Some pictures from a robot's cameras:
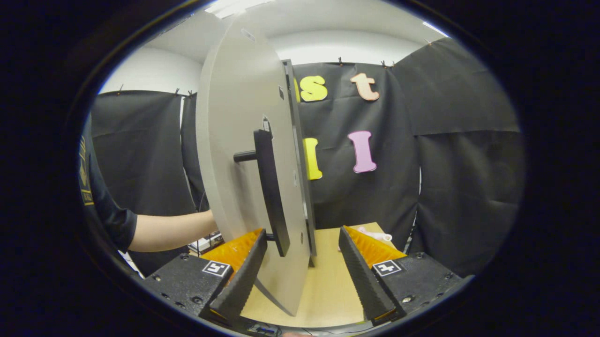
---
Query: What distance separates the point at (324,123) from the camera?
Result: 63.1cm
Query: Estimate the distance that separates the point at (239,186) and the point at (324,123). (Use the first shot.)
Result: 59.3cm
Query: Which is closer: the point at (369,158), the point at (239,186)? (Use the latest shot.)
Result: the point at (239,186)
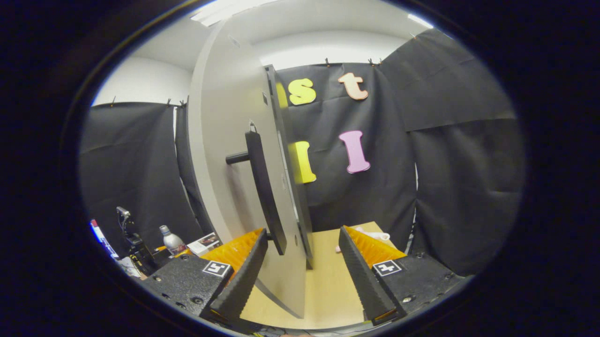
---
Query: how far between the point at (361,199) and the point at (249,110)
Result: 60.1cm
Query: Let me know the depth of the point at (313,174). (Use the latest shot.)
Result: 64.8cm
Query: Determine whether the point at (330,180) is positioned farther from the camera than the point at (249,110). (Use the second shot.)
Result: yes
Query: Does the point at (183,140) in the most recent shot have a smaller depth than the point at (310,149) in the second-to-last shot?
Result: no
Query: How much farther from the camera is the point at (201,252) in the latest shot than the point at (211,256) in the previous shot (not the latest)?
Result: 23.8cm
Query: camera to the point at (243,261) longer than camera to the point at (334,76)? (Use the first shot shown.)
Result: no
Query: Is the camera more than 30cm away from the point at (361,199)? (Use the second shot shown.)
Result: yes
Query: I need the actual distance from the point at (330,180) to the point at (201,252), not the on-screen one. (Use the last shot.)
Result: 58.4cm
